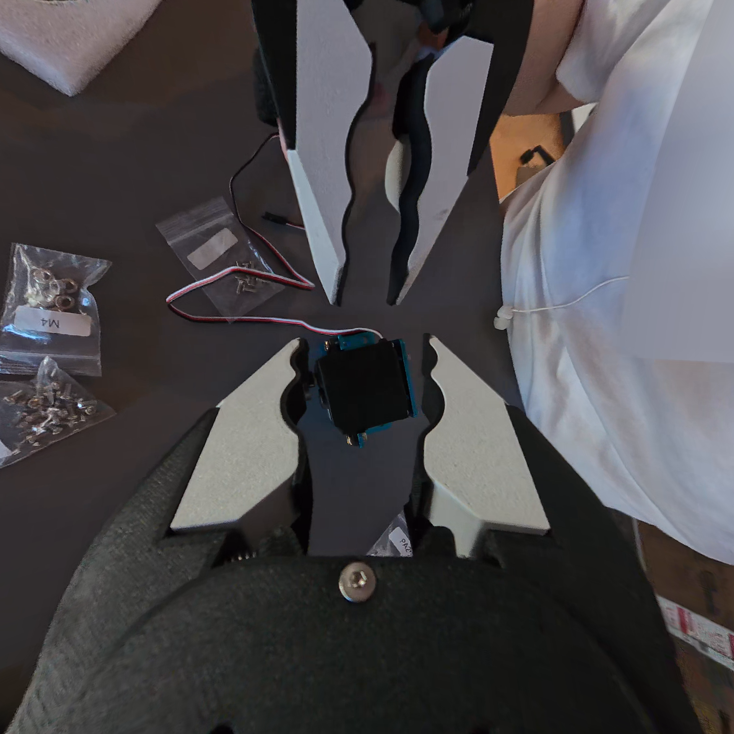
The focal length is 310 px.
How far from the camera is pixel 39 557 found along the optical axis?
14.5 cm

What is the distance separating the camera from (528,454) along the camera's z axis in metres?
0.077

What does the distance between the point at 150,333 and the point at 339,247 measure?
11.6 centimetres

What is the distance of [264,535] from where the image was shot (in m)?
0.068

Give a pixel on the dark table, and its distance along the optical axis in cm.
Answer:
(119, 159), 16.3 cm

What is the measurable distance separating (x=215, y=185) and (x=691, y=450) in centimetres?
31.5

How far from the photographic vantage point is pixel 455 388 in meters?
0.099

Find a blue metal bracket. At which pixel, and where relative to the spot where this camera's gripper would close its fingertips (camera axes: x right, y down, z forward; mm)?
(409,382), offset (23, 23, 6)

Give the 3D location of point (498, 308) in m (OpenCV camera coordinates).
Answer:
(0.115, -0.051, 0.270)

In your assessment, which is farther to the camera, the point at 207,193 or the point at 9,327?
the point at 207,193

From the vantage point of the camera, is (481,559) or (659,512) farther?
(659,512)

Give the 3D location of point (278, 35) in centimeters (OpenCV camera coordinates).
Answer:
(-2.7, -10.1, 9.4)

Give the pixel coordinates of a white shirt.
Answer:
[615,317]

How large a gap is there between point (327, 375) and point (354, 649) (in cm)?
11.4

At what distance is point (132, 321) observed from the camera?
0.535 ft

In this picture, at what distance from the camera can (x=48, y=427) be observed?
0.475 feet

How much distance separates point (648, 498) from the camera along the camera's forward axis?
0.215 meters

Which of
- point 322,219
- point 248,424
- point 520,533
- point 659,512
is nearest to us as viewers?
point 520,533

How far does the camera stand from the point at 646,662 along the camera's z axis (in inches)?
1.76

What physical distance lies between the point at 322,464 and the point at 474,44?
0.212 m
